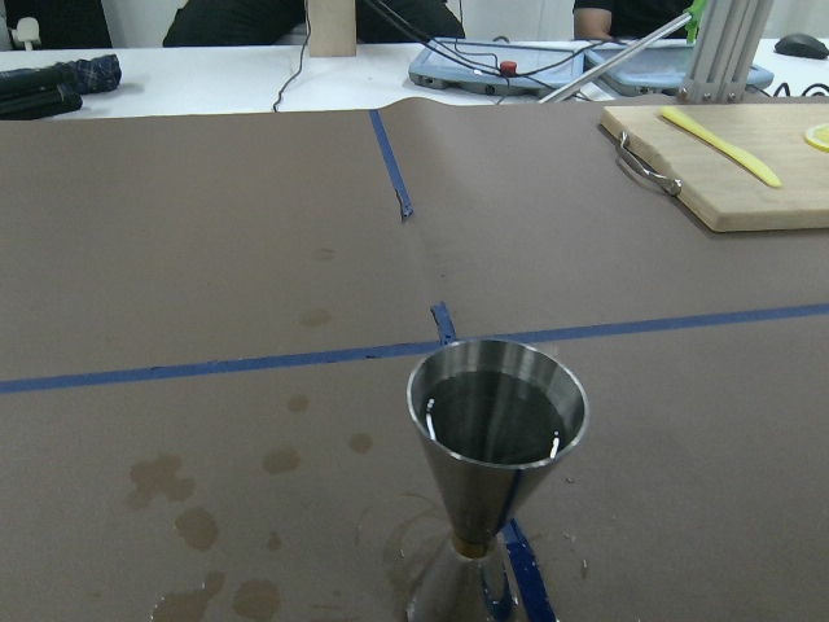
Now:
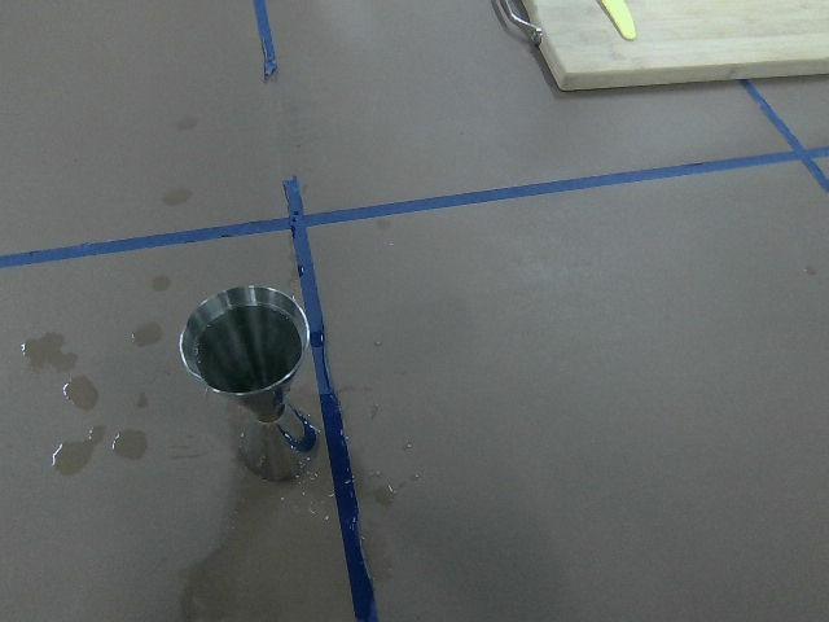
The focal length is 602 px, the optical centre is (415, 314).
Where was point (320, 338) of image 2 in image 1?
hidden
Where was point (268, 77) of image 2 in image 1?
[406, 219]
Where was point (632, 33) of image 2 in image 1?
[777, 182]
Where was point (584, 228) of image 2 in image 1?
[790, 359]
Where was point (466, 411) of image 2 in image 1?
[714, 574]
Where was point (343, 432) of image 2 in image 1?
[547, 595]
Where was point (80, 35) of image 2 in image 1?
[221, 186]
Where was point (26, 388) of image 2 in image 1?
[128, 519]
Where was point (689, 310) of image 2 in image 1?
out of view
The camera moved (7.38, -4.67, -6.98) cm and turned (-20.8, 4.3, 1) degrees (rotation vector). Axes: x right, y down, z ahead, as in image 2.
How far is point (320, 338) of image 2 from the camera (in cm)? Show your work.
Same point in image 1: hidden, so can't triangulate
Depth: about 36.3 cm
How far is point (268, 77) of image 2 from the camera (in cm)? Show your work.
Same point in image 1: (406, 219)
Lens distortion: small
Corrected for the turn = (406, 219) rotated by (20.8, -4.3, -1) degrees = (352, -31)
Shift in y = -31 - 77 = -108 px
Pixels from centre = -31 - 314 = -345 px
Depth = (focal length * move down - pixels from centre * move ahead) / shift = (602 * (-4.67) - (-345) * (-6.98)) / (-108) = (-2811.34 - 2408.1) / (-108) = -5219.44 / (-108) = 48.3 cm
